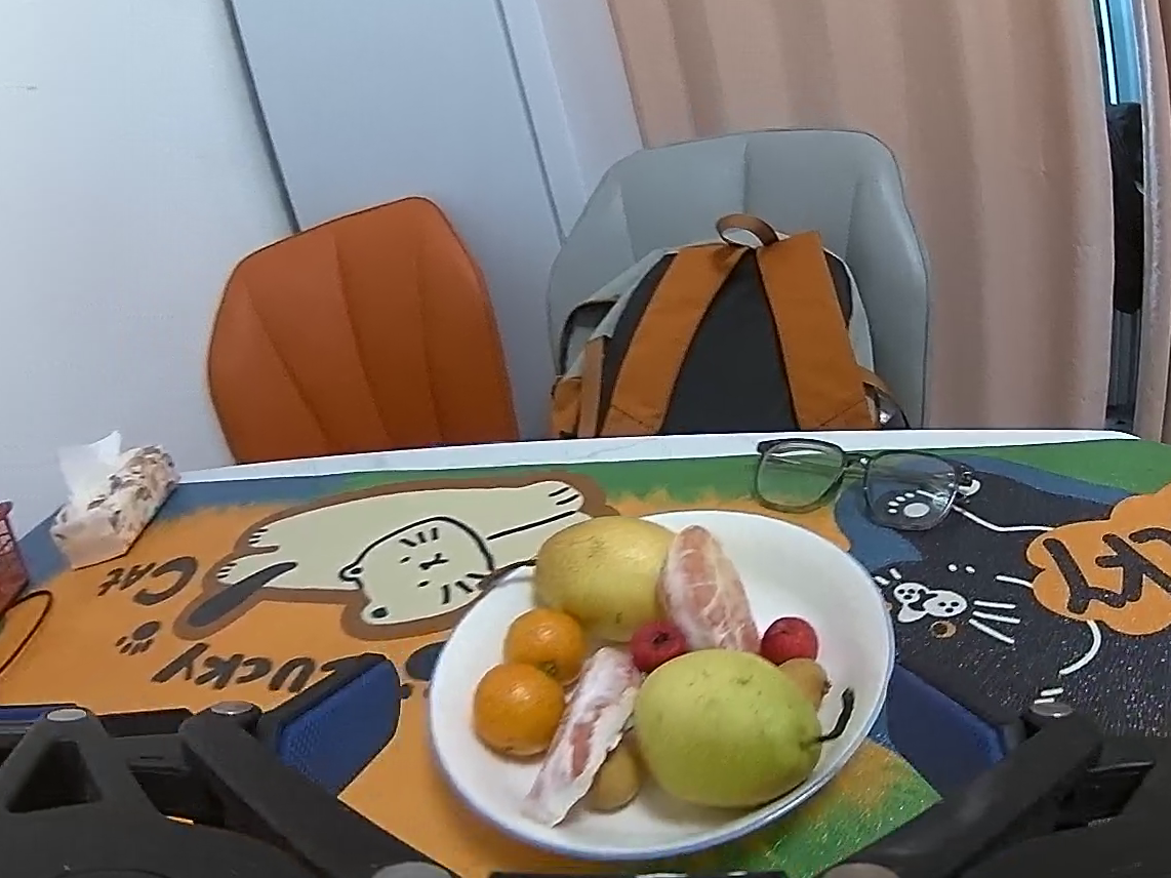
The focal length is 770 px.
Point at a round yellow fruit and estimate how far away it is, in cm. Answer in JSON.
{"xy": [596, 567], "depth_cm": 35.3}
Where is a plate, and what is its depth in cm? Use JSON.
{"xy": [796, 571], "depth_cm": 36.3}
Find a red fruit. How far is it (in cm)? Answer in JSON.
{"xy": [790, 636], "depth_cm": 33.0}
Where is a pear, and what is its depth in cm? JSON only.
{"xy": [727, 733], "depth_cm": 25.2}
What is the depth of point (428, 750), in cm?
35.2
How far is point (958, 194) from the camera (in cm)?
134.5
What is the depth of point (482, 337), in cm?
109.3
